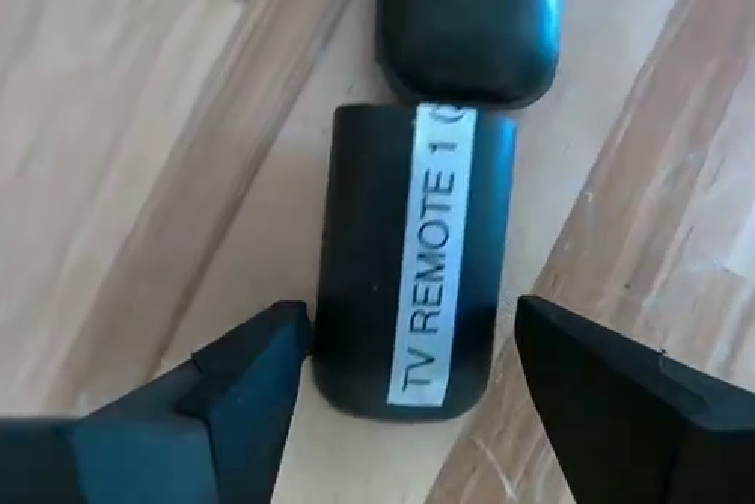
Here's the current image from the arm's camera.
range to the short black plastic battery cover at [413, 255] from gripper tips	2.2 cm
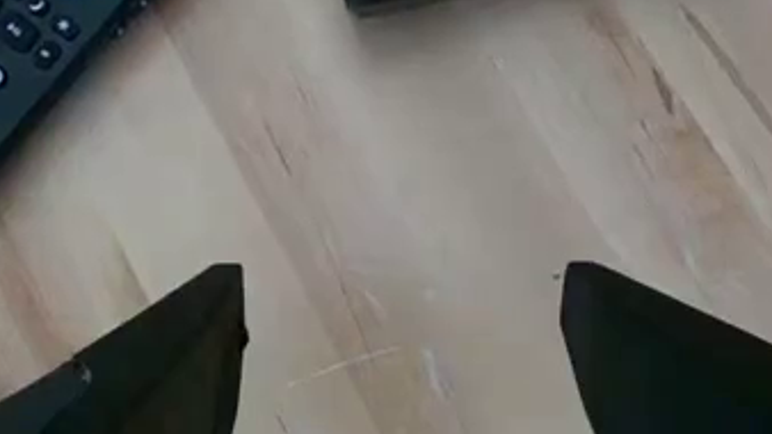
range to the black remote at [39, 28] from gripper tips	16.8 cm
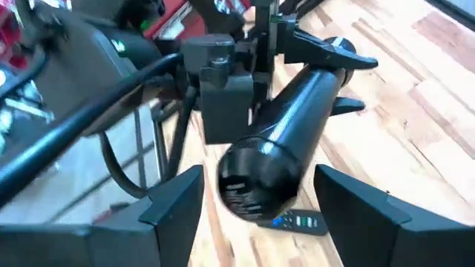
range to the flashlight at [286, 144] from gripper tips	1.8 cm
